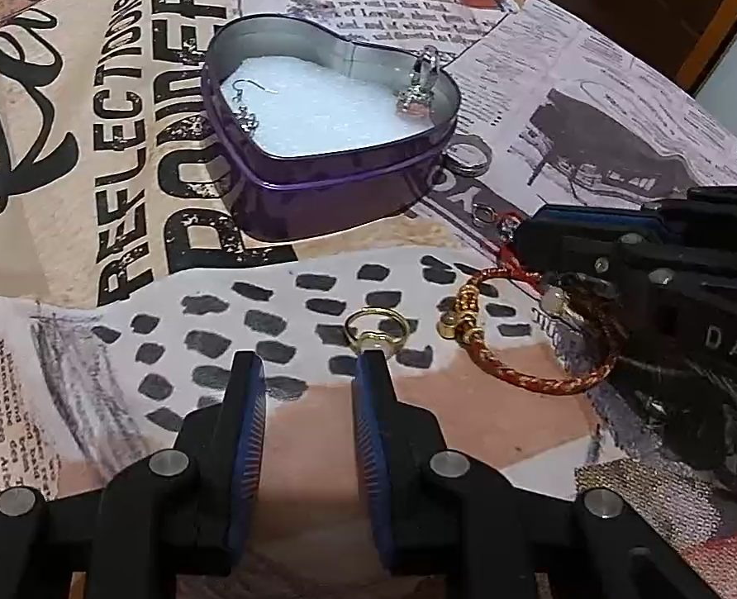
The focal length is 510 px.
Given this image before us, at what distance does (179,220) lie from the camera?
15.7 cm

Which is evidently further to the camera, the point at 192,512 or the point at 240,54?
the point at 240,54

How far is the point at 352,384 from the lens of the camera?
0.132 metres

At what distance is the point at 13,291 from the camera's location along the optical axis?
0.145m

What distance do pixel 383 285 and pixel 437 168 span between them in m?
0.063

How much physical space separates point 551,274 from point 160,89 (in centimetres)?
18.3

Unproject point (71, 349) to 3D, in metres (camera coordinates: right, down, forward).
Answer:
(-0.084, 0.017, 0.127)

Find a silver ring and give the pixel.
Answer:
(469, 159)

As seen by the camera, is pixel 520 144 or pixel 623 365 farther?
pixel 520 144

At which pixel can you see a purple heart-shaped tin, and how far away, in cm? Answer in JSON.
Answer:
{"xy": [337, 196], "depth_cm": 15.9}

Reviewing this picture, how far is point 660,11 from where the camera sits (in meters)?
1.498

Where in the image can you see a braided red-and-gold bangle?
[527, 369]

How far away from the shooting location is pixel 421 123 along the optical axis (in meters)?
0.182

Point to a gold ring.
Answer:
(376, 328)

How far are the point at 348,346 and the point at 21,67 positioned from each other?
0.230 metres

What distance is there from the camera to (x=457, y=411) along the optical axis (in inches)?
5.24

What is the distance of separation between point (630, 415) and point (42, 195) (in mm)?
223

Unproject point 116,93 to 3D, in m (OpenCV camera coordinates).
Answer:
(-0.111, -0.090, 0.191)

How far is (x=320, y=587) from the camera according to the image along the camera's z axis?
9.8cm

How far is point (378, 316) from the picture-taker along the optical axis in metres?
0.153

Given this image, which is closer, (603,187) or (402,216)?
(402,216)
